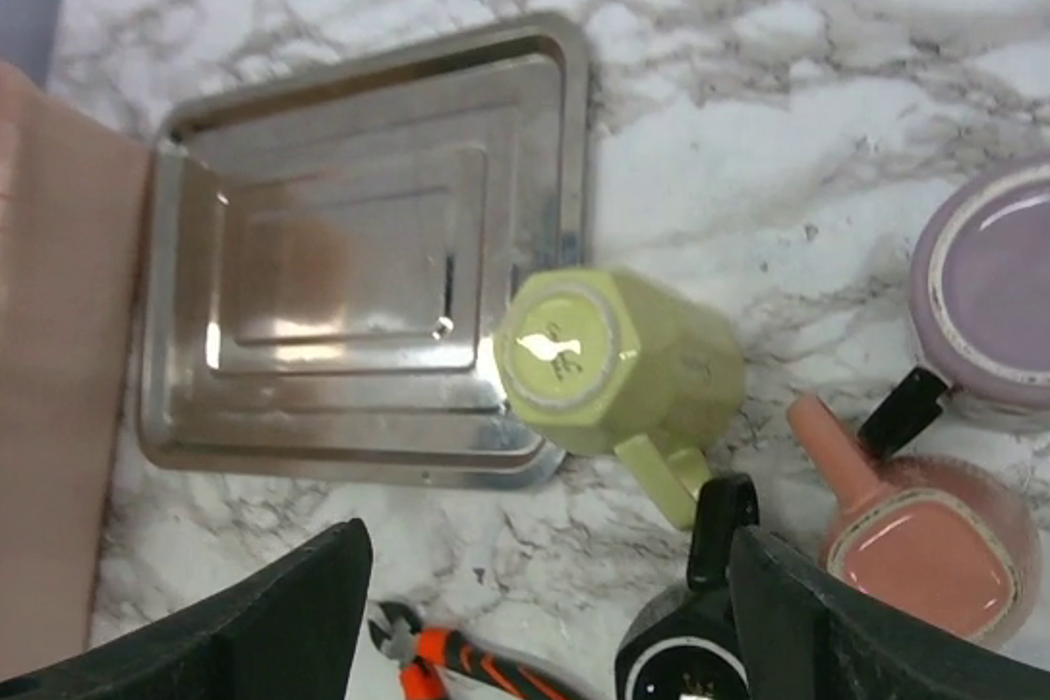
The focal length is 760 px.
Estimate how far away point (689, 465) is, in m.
0.33
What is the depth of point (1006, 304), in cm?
23.8
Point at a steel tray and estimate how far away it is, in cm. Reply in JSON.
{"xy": [356, 215], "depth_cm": 47.0}
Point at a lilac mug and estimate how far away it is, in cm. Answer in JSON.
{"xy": [1047, 289], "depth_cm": 23.3}
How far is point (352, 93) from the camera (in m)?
0.47
